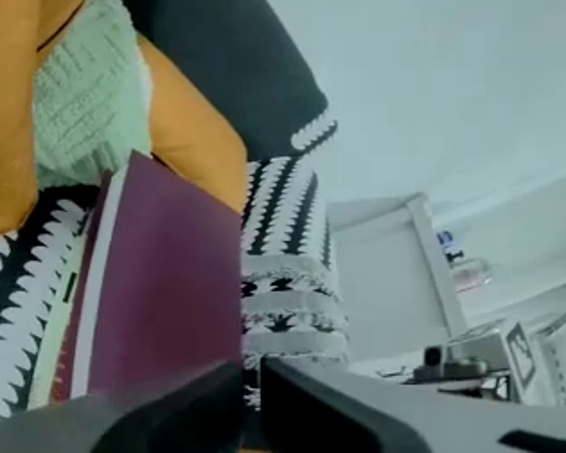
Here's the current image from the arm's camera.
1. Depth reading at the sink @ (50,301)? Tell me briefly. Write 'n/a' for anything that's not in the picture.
n/a
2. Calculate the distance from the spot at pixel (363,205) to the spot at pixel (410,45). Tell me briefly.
Roughly 20.7 inches.
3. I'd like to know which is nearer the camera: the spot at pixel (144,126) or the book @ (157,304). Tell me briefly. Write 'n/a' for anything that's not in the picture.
The book @ (157,304) is the nearer one.
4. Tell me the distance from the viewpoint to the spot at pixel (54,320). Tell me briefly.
7.9 inches from the camera.
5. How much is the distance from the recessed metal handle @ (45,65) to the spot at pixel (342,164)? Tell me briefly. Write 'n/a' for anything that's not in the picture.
n/a
